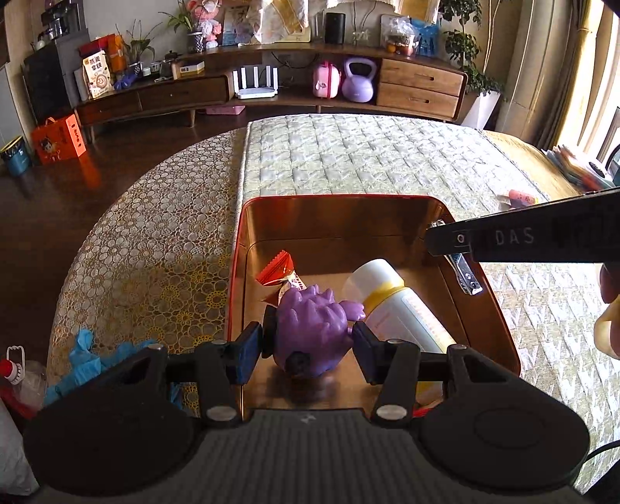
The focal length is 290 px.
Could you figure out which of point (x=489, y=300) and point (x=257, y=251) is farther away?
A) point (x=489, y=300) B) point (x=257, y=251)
B) point (x=257, y=251)
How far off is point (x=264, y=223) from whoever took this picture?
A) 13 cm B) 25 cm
B) 25 cm
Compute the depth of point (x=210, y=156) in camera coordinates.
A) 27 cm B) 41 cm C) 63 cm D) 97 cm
B) 41 cm
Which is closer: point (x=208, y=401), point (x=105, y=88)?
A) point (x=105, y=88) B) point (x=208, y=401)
B) point (x=208, y=401)
